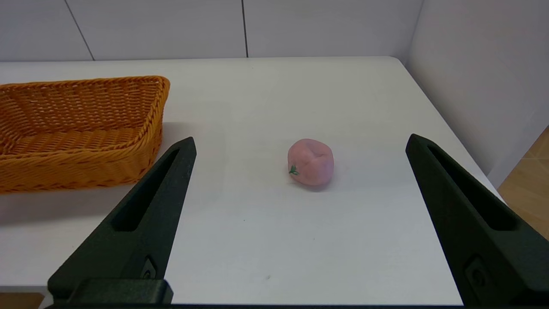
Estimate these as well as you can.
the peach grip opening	2.4 inches
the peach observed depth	13.9 inches
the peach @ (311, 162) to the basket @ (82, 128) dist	15.7 inches
